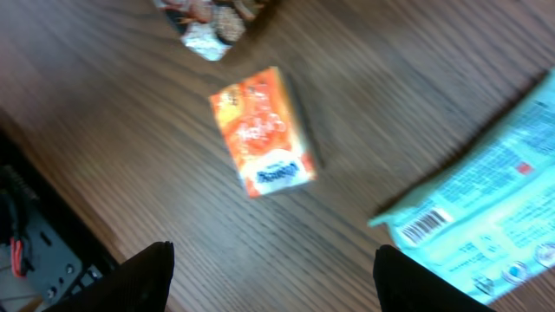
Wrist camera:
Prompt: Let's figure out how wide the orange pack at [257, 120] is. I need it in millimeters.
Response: Just about 49 mm.

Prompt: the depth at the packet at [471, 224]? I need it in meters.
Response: Maybe 0.157 m.

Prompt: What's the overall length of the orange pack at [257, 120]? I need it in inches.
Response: Probably 2.9 in.

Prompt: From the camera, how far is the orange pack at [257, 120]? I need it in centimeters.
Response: Somewhere near 17.8 cm.

